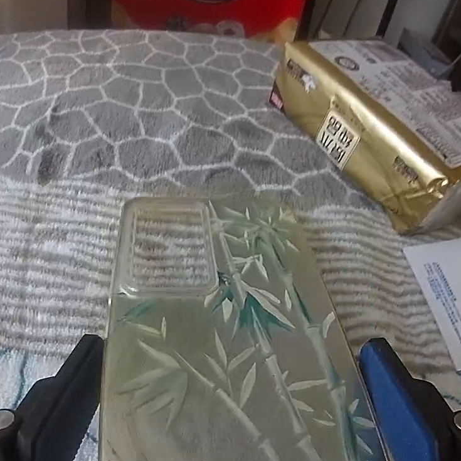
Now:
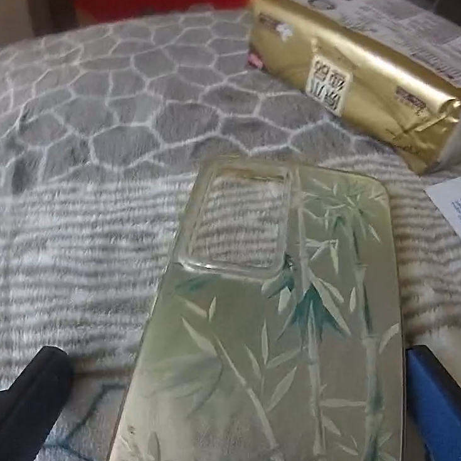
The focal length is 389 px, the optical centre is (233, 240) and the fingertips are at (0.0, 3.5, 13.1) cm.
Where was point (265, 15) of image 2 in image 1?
[294, 63]
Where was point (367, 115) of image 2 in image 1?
[365, 174]
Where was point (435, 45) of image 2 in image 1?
[440, 121]
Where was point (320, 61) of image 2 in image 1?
[334, 117]
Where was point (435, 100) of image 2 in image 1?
[427, 175]
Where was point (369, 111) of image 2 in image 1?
[368, 171]
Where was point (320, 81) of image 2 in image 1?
[330, 135]
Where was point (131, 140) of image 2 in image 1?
[153, 155]
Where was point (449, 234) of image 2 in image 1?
[415, 291]
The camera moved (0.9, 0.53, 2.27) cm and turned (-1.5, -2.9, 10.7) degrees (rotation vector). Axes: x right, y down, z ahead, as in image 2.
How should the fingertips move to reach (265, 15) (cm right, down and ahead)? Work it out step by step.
Same point in image 1: (294, 63)
Lens distortion: too large to triangulate
Depth by eye ≈ 18.7 cm
Right of the camera ≈ 1.8 cm
Down from the camera ≈ -12.3 cm
From the fingertips = (right, down, depth) − fingertips = (1.8, -12.3, 18.7) − (0.0, 3.5, 13.1) = (1.8, -15.8, 5.6) cm
Would the fingertips close on that exact spot? no
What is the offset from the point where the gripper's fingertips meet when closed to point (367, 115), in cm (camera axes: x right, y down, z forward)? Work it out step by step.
Same point in image 1: (365, 174)
Lens distortion: too large to triangulate
Depth by eye ≈ 16.8 cm
Right of the camera ≈ 6.3 cm
Down from the camera ≈ -5.9 cm
From the fingertips = (right, down, depth) − fingertips = (6.3, -5.9, 16.8) − (0.0, 3.5, 13.1) = (6.3, -9.4, 3.7) cm
Would the fingertips close on that exact spot? no
